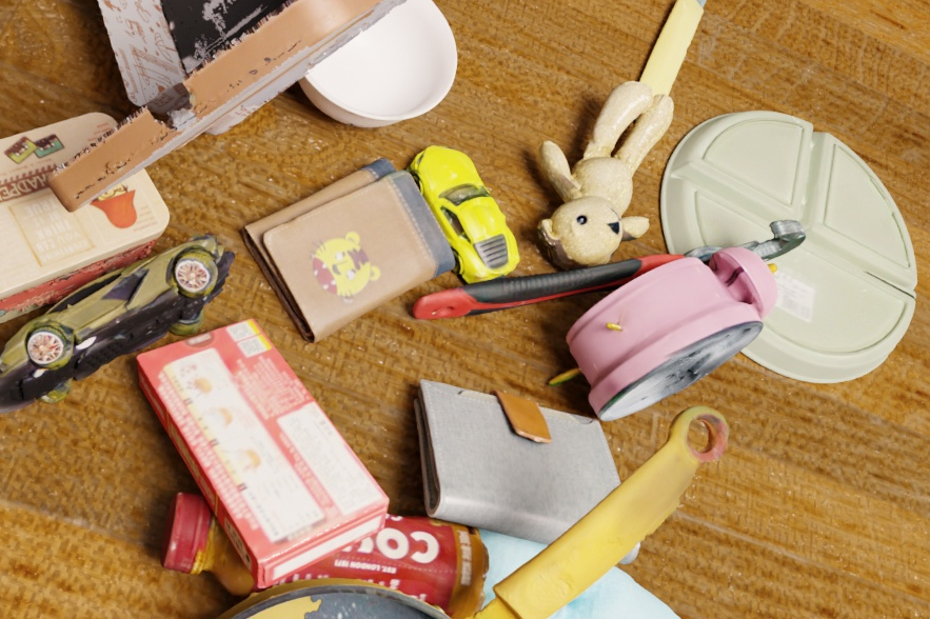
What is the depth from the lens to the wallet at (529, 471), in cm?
58.1
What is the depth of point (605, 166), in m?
0.657
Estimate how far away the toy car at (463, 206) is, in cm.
66.1
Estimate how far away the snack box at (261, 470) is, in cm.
52.1
